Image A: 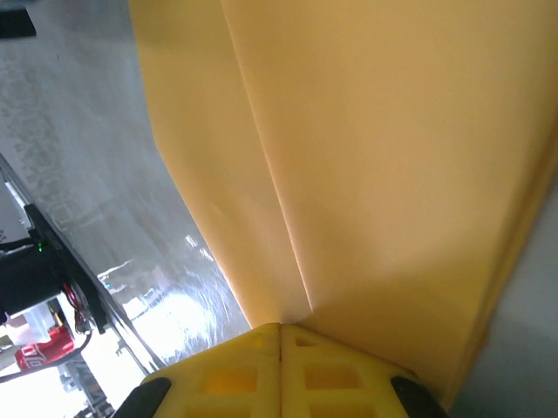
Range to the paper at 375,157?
5.3 cm

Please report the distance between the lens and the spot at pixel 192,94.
8.3 cm

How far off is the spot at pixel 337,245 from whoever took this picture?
6.6 cm

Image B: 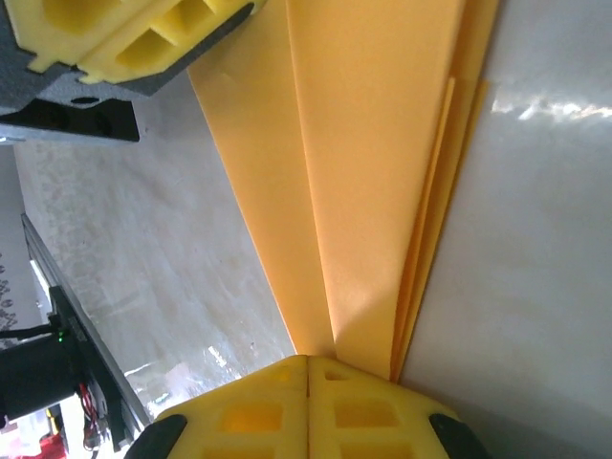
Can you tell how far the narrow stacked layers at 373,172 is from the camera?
6.8 cm

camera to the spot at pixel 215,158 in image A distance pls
8.5 cm

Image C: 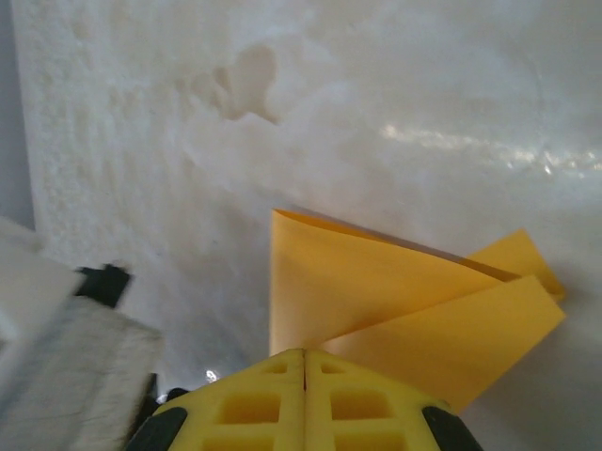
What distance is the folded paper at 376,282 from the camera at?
10.4 cm

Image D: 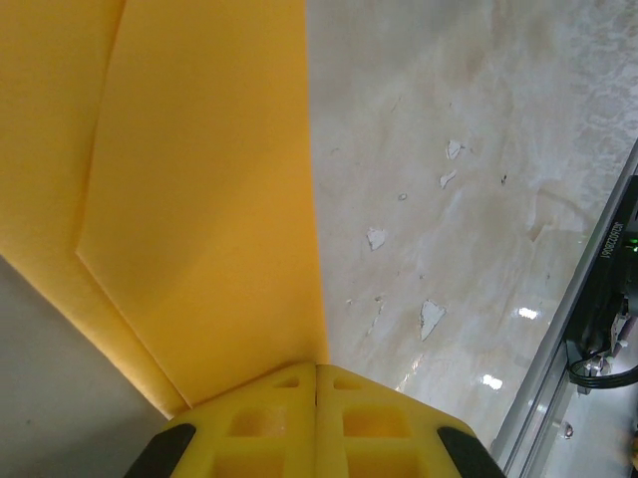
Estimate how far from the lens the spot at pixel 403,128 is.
11.0 cm

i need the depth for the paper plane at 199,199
6.9 cm

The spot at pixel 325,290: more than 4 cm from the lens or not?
Yep

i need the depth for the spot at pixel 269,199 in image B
9.5 cm

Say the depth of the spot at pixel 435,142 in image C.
9.0 cm

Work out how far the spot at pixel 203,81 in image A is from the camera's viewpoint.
7.7 cm

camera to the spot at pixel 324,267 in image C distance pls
11.7 cm

